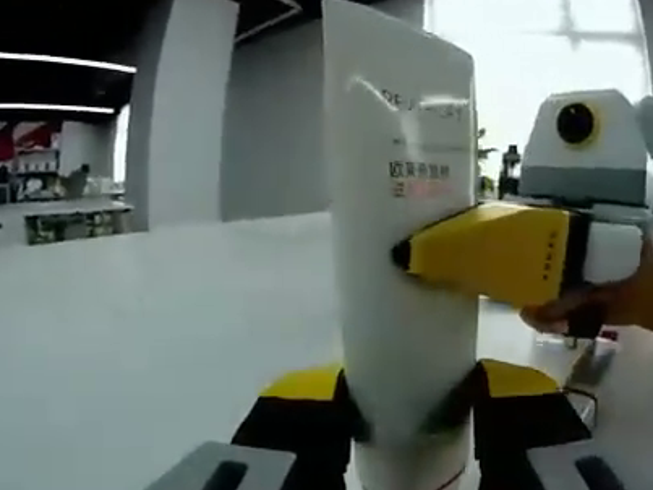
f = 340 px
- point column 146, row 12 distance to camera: 2.5 m
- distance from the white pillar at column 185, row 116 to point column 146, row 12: 1.4 m
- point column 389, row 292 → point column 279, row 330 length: 0.3 m
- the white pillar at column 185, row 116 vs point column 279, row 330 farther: the white pillar at column 185, row 116
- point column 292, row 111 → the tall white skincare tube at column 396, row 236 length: 3.4 m
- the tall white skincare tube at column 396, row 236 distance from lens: 0.1 m
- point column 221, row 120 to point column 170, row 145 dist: 0.5 m
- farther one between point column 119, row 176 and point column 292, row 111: point column 119, row 176
